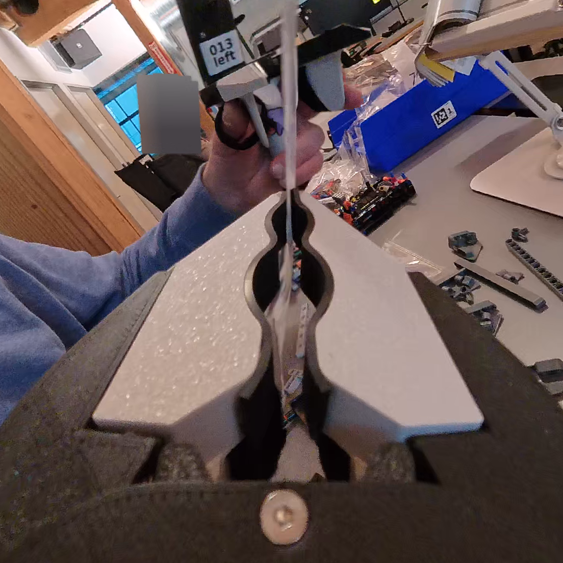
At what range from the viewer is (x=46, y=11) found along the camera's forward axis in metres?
4.505

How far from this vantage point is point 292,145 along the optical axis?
13.6cm

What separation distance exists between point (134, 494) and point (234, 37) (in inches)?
15.40

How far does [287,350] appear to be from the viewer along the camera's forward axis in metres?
0.457

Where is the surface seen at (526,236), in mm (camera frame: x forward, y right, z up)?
(366, 223, 44)

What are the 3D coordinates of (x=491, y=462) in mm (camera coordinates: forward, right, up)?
(62, 30, -25)

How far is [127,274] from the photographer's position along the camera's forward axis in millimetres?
501

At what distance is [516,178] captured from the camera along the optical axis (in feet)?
1.467

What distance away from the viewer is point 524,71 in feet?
2.299

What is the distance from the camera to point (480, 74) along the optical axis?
64.8 cm

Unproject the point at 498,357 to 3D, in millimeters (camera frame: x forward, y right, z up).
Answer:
(76, 40, -13)

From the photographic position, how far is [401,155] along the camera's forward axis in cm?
69.1

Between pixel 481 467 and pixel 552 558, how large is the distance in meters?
0.013

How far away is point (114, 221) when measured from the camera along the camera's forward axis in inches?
36.02
